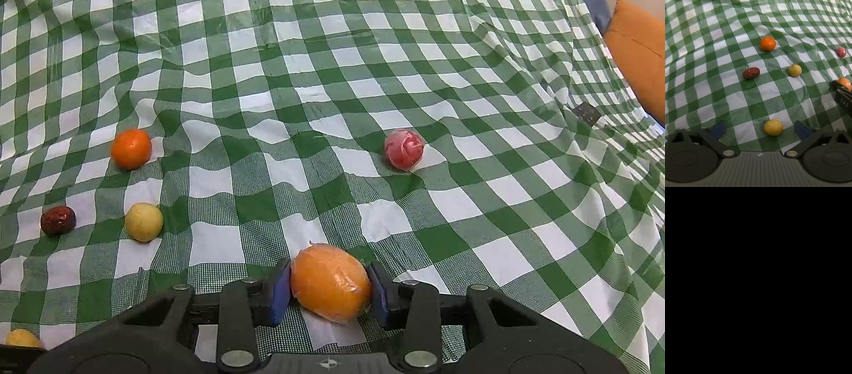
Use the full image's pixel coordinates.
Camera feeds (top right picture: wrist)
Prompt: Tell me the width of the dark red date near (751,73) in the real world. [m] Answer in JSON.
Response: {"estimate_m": 0.02}

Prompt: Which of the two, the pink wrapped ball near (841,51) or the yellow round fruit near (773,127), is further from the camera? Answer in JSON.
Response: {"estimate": "pink wrapped ball"}

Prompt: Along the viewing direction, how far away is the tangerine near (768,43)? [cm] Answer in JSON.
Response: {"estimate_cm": 22}

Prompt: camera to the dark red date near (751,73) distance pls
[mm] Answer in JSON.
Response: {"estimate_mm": 191}

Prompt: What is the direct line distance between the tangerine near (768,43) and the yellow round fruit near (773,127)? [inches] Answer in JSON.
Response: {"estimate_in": 7}

